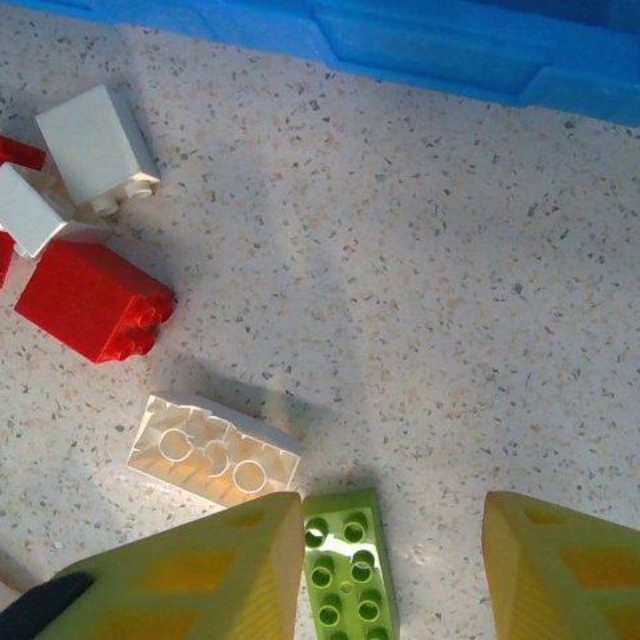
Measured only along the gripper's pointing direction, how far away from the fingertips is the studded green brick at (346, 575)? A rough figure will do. 0.07 m
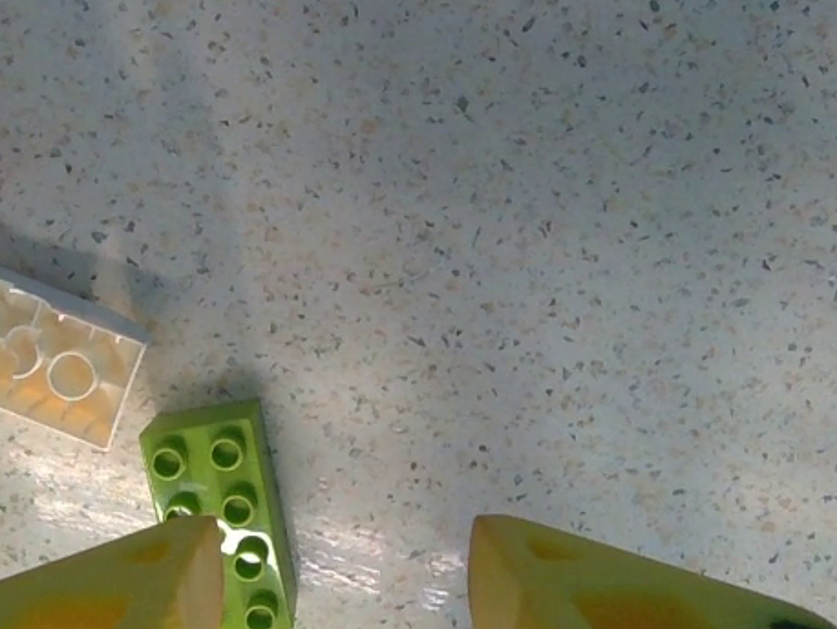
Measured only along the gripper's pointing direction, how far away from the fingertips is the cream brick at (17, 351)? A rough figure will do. 0.09 m
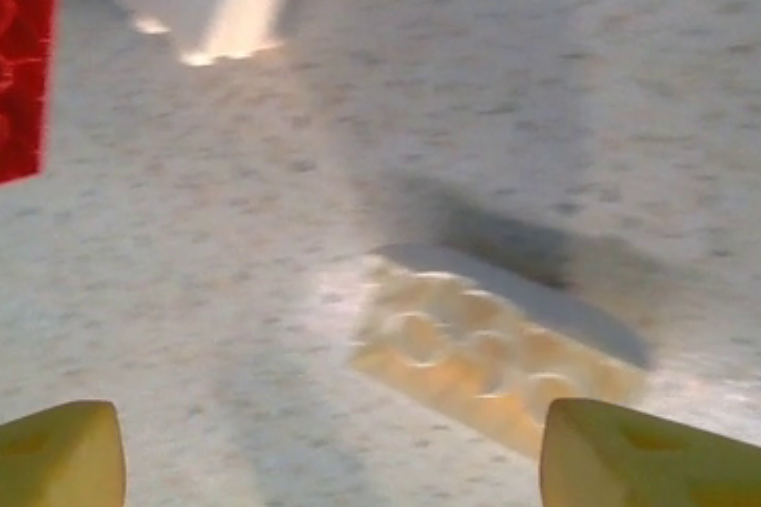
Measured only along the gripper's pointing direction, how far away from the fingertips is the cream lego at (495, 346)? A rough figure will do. 0.07 m
